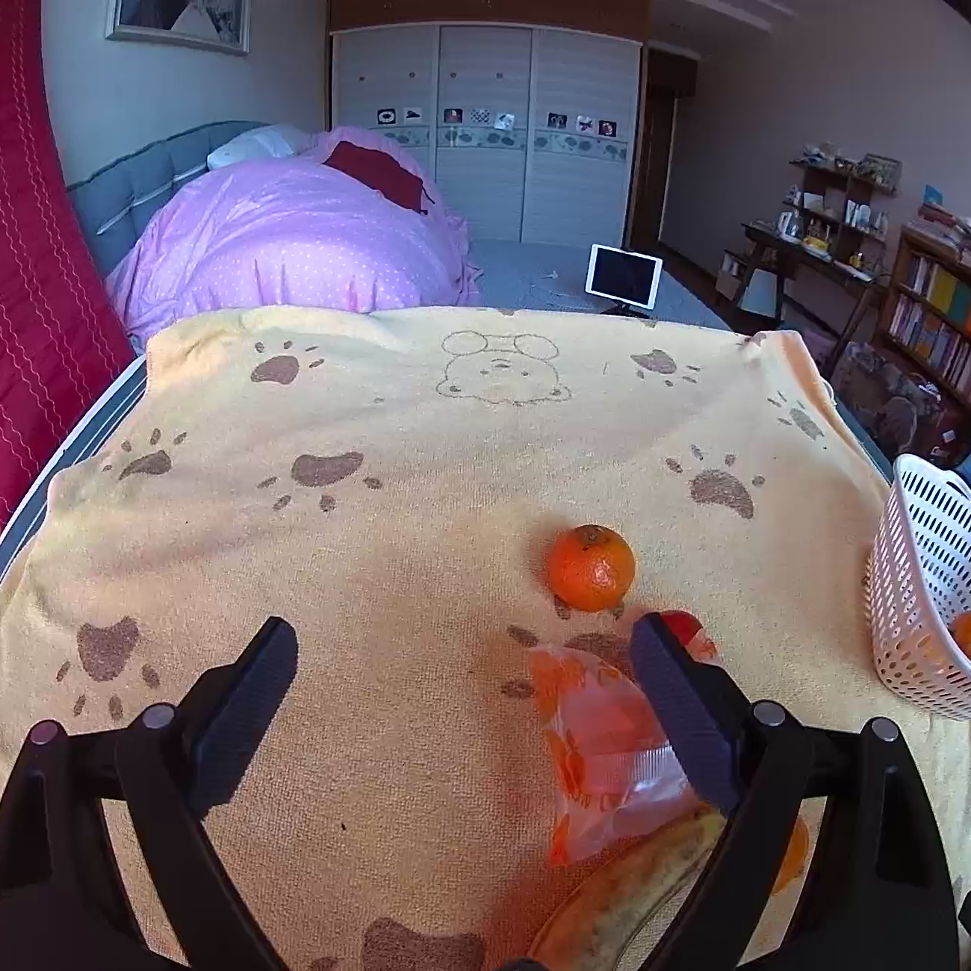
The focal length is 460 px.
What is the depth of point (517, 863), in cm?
12.6
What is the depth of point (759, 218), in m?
2.532
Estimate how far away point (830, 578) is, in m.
0.211
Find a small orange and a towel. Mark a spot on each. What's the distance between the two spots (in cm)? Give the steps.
Small orange: at (589, 561), depth ≈ 18.9 cm
Towel: at (374, 480), depth ≈ 24.9 cm
Difference in the image plane ≈ 10.8 cm
Depth difference = 24.9 − 18.9 = 6.0 cm
Straight-line distance = √(difference in the image plane² + depth difference²) = √(10.8² + 6.0²) = 12.4 cm
